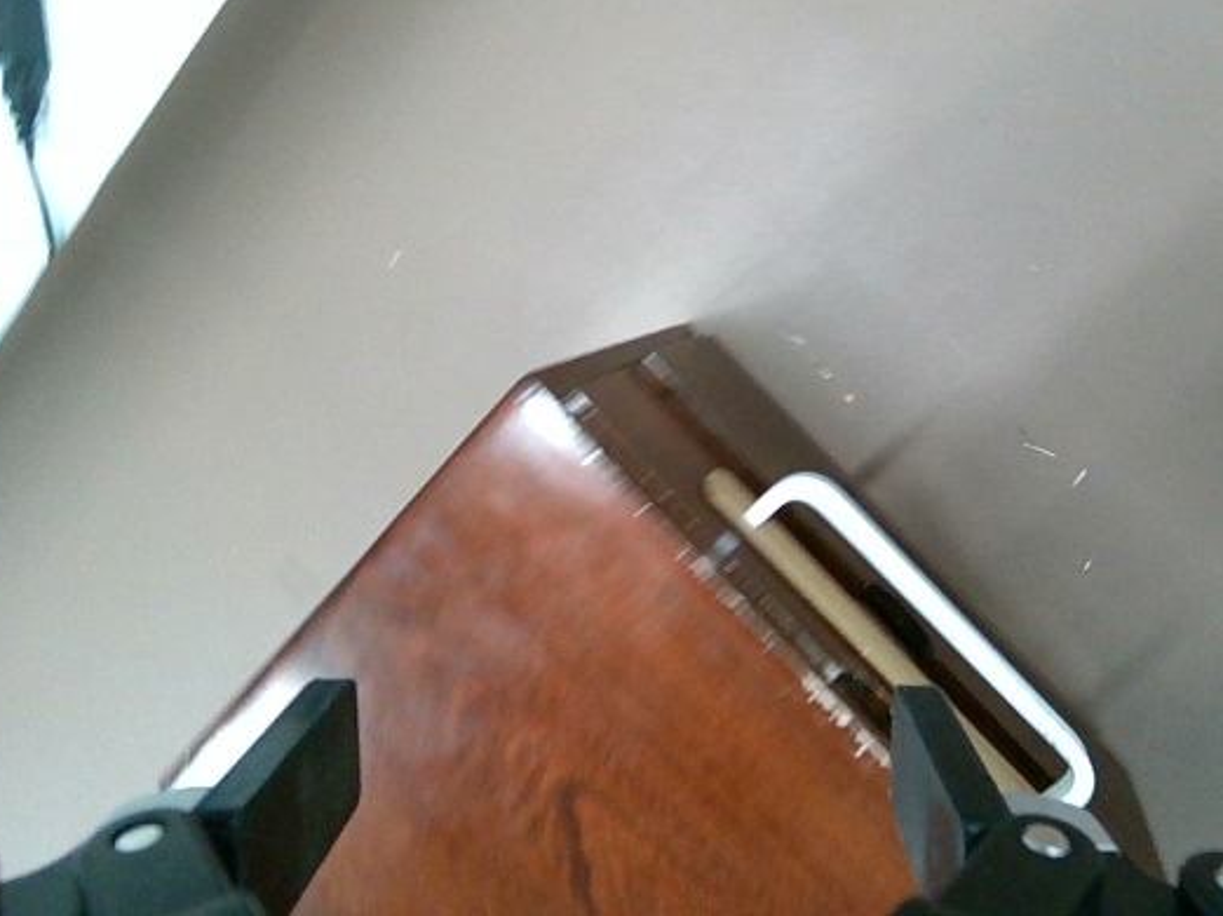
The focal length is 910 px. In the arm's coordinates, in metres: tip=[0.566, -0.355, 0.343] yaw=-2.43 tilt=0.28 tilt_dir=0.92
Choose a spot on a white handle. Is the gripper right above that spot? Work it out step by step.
White handle: pixel (811, 492)
Going straight down, the gripper lands at: (839, 383)
Error right in the picture ≈ 0.006 m, after correcting for the viewing angle (in raw pixels, the point is left of the landing spot)
Error up in the picture ≈ -0.016 m
Picture right, in the arm's axes = (cos(yaw), sin(yaw)) = (cos(-2.43), sin(-2.43)) = (-0.757, -0.653)
Picture up, in the arm's axes = (-sin(yaw), cos(yaw)) = (0.653, -0.757)
Move = error right × picture right + error up × picture up = 0.006 × (-0.757, -0.653) + (-0.016) × (0.653, -0.757) = (-0.015, 0.008) m
New position = tip + move = (0.566, -0.355) + (-0.015, 0.008) = (0.551, -0.347) m
Distance to move = √((-0.015)² + 0.008²) = 0.017 m
Lined up (within 0.02 m)? 0.017 < 0.02, so yes
